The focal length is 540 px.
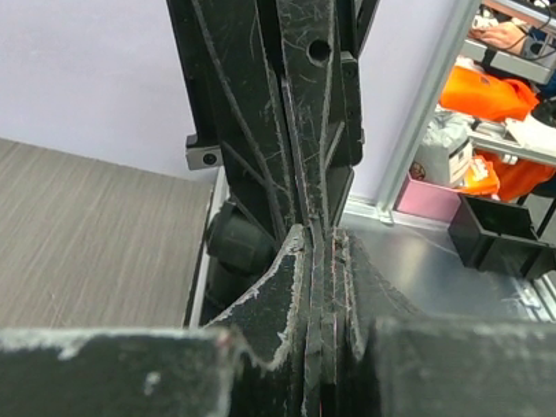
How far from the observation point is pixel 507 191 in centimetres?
153.5

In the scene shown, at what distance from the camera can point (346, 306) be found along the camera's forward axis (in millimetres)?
89

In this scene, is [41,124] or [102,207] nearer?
[102,207]

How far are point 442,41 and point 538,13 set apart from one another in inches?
7.32

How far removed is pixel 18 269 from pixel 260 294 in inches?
24.44

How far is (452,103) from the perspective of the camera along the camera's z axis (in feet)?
4.609

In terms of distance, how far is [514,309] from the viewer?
808 millimetres

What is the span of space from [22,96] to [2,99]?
0.031m

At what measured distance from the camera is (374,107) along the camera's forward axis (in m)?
0.857

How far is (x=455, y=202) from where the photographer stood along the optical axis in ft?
3.053

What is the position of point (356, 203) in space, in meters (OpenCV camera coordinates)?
(0.139, -0.009, 0.938)

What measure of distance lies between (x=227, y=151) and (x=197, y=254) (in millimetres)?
538

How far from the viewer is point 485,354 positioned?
0.033 m

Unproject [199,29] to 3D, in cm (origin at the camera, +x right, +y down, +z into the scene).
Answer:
(-2.7, -6.2, 18.7)

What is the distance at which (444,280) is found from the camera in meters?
0.830

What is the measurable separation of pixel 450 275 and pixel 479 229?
0.086 metres

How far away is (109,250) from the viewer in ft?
2.323

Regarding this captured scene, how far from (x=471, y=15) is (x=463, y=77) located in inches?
27.22

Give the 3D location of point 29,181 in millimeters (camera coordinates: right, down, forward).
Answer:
(-340, -38, 780)

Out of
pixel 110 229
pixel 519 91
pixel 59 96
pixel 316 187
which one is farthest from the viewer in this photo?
pixel 519 91

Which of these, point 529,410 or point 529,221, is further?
point 529,221

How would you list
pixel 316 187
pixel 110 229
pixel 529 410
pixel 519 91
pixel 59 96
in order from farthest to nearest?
1. pixel 519 91
2. pixel 59 96
3. pixel 110 229
4. pixel 316 187
5. pixel 529 410

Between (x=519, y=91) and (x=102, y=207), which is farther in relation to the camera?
(x=519, y=91)
